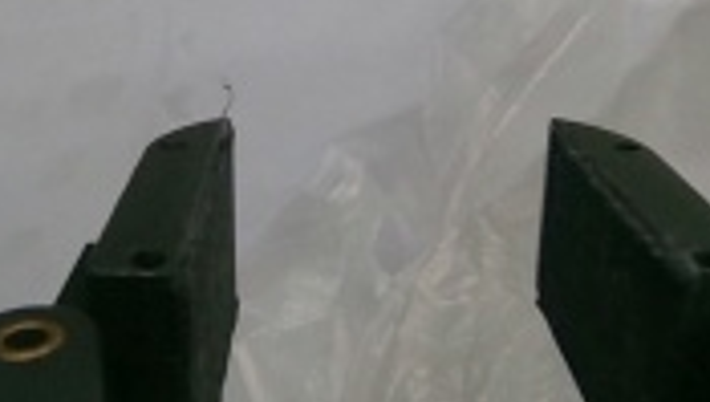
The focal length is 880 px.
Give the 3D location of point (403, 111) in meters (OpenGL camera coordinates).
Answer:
(0.012, 0.024, -0.231)

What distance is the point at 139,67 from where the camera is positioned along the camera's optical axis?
227 mm

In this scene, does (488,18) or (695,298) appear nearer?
(695,298)

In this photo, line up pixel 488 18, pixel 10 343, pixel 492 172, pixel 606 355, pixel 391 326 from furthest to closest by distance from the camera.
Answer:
1. pixel 488 18
2. pixel 492 172
3. pixel 391 326
4. pixel 606 355
5. pixel 10 343

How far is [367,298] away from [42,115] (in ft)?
0.30

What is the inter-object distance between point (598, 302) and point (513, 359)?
0.10 metres

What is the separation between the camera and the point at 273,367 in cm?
18.0

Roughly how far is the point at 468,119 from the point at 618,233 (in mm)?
146

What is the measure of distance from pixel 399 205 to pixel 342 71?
0.156 ft

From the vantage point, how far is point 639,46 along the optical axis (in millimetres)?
254

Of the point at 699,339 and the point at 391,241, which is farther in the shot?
the point at 391,241

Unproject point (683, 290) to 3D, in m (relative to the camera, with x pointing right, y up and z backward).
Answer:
(0.027, -0.007, -0.074)

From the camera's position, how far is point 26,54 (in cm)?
22.3

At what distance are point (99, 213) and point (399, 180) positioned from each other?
0.234ft

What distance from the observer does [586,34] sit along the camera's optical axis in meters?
0.25

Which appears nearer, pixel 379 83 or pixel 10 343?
pixel 10 343

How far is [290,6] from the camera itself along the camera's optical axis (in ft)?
0.82

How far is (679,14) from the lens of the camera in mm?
263

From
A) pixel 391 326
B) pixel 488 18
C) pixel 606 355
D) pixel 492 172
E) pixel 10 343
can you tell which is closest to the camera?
pixel 10 343

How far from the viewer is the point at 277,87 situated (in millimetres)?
231

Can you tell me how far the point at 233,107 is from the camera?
224 mm

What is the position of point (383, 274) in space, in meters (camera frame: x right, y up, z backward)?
(0.006, -0.016, -0.197)

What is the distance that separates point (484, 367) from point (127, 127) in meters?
0.10
